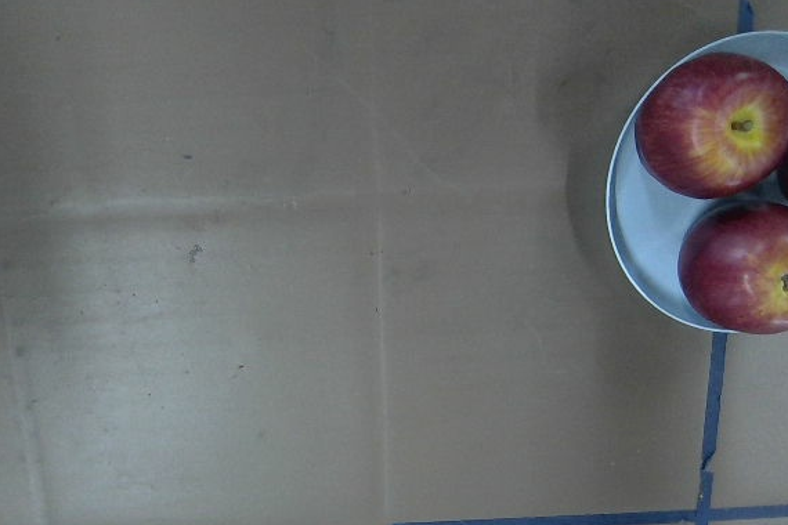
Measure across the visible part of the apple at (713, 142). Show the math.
True span ≈ 7.6 cm
Opposite edges: (713, 53), (713, 196)
Span in the image = 196 − 53 = 143 px
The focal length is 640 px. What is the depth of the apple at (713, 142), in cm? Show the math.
Distance from the camera = focal length × true span / span in the image = 640 × 7.6 / 143 = 34.0 cm
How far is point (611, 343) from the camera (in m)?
0.431
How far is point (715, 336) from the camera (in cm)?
43.2
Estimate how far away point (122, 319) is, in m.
0.424
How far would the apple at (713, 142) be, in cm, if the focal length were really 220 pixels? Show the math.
Distance from the camera = focal length × true span / span in the image = 220 × 7.6 / 143 = 11.7 cm
